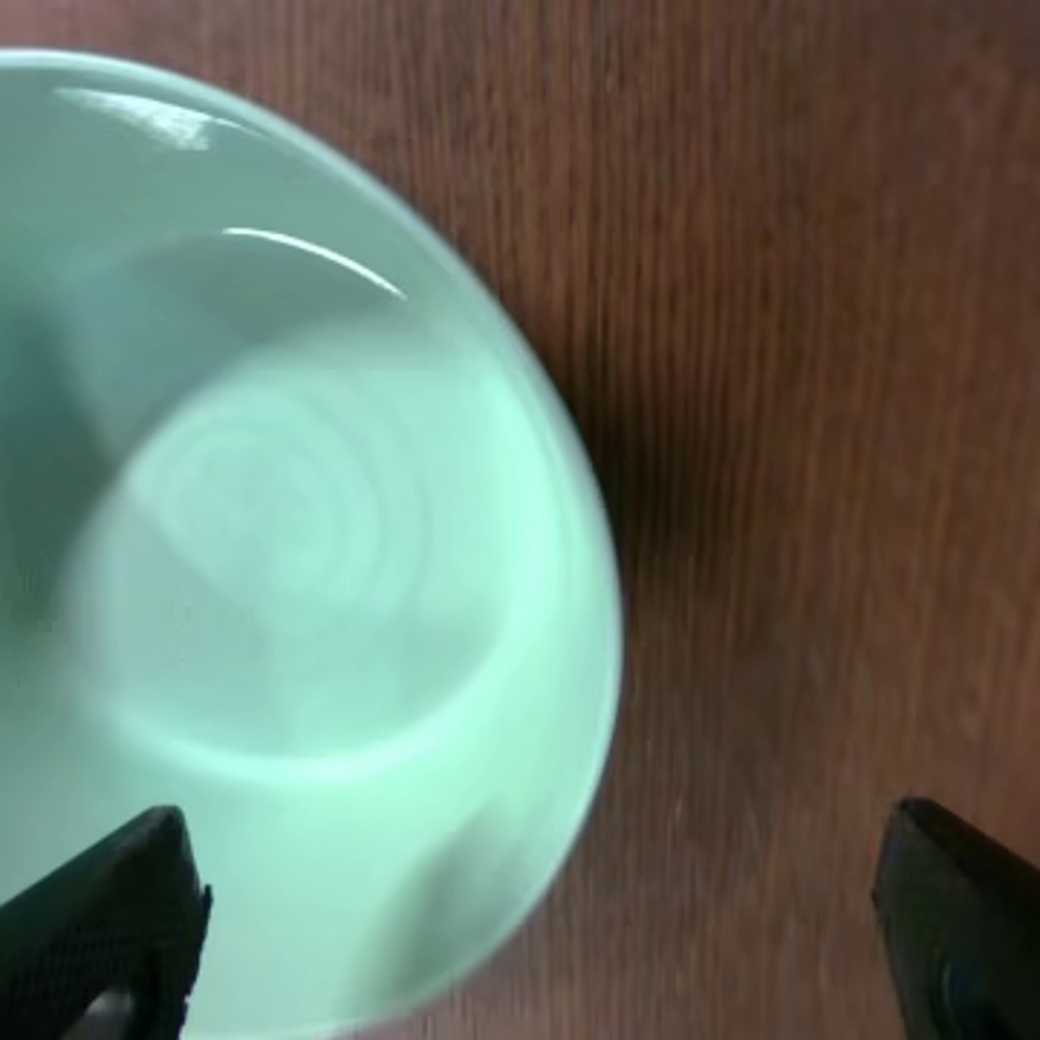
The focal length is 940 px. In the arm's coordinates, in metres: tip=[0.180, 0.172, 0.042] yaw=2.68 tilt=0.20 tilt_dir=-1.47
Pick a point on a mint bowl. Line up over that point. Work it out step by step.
Mint bowl: at (117, 495)
Where the gripper would land: (576, 665)
Gap right in the picture ≈ -0.073 m
Gap up in the picture ≈ 0.022 m
Picture right, in the arm's axes = (cos(yaw), sin(yaw)) = (cos(2.68), sin(2.68)) = (-0.895, 0.445)
Picture up, in the arm's axes = (-sin(yaw), cos(yaw)) = (-0.445, -0.895)
Move = gap right × picture right + gap up × picture up = -0.073 × (-0.895, 0.445) + 0.022 × (-0.445, -0.895) = (0.056, -0.052) m
New position = tip + move = (0.180, 0.172) + (0.056, -0.052) = (0.236, 0.120) m
Distance to move = √(0.056² + (-0.052)²) = 0.076 m
Lined up before moving (within 0.02 m)? 0.076 ≥ 0.02, so no
